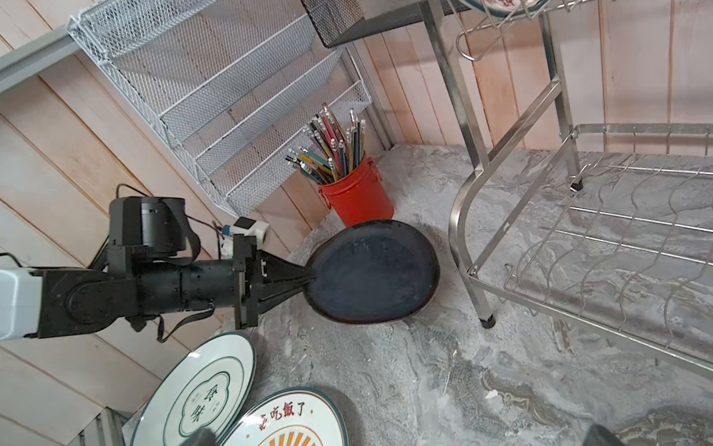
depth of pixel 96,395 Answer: 67.6cm
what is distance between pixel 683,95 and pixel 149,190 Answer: 78.3cm
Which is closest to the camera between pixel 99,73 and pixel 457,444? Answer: Pixel 457,444
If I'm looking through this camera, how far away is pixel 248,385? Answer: 50.7cm
